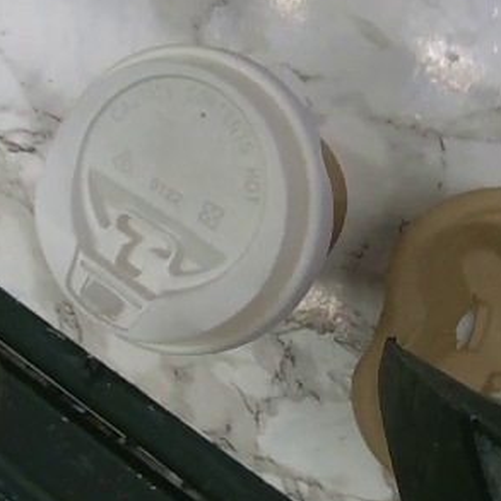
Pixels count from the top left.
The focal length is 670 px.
the lid at <185, 192> how wide
I need it in mm. Answer: ~85 mm
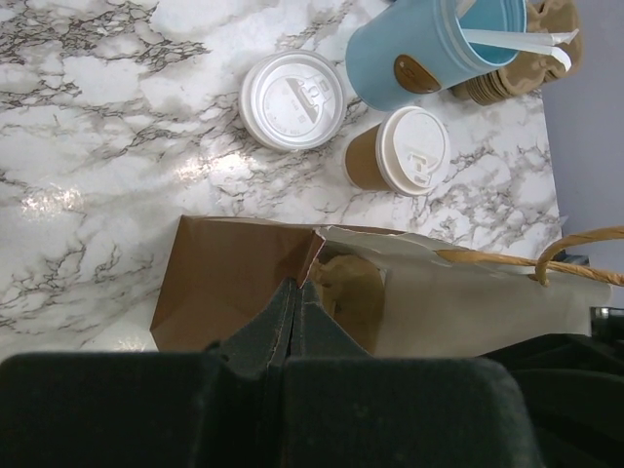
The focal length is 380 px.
the tan paper cup at <402, 156> how wide
I need it in mm. Answer: ~108 mm
